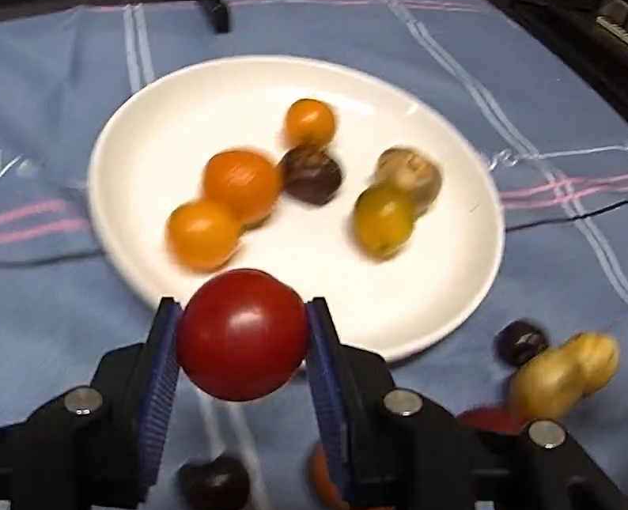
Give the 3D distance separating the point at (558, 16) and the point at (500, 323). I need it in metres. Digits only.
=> 1.23
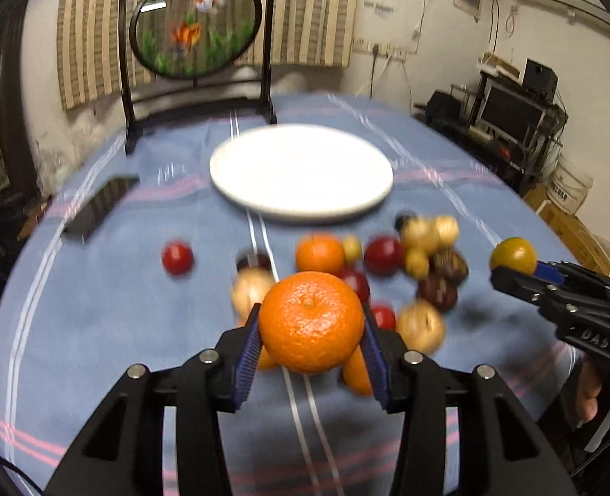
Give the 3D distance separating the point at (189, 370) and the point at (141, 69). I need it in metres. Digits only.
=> 1.21
